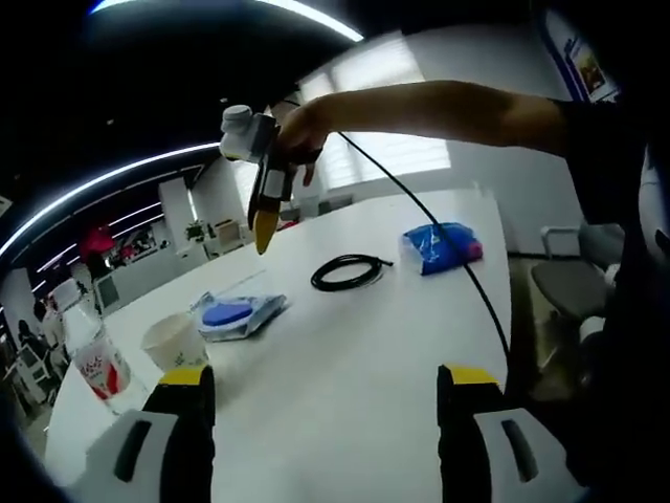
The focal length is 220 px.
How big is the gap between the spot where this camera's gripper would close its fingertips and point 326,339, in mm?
133

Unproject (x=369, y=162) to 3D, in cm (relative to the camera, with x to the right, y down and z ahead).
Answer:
(45.7, -123.2, 246.1)

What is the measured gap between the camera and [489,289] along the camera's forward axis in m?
0.243

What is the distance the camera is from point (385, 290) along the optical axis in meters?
0.325

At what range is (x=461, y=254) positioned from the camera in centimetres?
32.6

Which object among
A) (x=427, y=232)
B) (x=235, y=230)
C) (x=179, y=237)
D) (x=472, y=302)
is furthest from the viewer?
(x=179, y=237)

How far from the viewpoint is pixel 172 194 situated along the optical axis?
4.666 metres

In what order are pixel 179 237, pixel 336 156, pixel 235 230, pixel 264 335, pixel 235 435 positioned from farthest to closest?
pixel 179 237
pixel 235 230
pixel 336 156
pixel 264 335
pixel 235 435

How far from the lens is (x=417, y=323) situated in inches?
9.17

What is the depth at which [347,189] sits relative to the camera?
2.813 metres

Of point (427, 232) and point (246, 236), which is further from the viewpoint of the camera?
point (246, 236)

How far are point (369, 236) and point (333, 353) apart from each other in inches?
18.64

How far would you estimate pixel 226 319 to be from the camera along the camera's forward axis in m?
0.315

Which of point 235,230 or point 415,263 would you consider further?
point 235,230

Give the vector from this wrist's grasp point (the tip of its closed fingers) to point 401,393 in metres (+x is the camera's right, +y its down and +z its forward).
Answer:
(0.060, 0.054, 0.028)

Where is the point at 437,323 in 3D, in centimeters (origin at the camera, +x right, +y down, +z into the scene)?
(11.8, 6.4, 22.2)

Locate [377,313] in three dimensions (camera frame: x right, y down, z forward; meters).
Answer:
(0.059, 0.062, 0.275)

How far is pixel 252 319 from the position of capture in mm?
284

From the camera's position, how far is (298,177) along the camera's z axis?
3.286m

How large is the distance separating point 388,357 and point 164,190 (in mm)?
6538

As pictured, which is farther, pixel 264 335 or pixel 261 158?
pixel 264 335

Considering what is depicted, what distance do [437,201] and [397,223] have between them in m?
0.467

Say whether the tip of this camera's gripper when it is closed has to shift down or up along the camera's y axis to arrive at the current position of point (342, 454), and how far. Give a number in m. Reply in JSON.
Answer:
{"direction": "down", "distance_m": 0.080}

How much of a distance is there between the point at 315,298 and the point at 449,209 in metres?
0.704

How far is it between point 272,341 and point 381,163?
2.531m

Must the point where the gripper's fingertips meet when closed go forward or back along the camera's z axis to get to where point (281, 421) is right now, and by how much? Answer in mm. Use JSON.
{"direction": "forward", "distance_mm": 26}

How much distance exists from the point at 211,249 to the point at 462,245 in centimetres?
348.7
